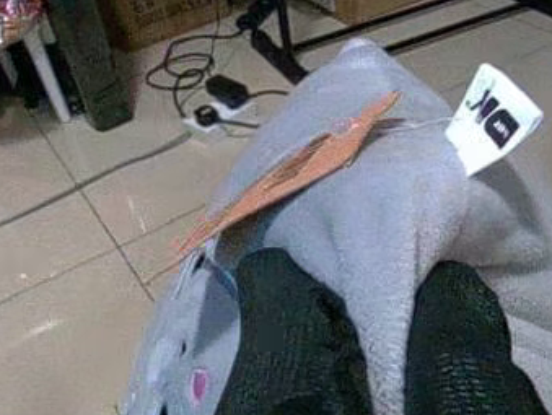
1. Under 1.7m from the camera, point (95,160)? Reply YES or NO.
YES
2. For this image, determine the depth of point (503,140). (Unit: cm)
9.6cm
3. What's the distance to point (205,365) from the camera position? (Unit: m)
0.139m
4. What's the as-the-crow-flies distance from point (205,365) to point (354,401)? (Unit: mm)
81mm
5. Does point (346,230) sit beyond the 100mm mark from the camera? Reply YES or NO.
NO
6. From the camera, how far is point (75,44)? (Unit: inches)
49.8in
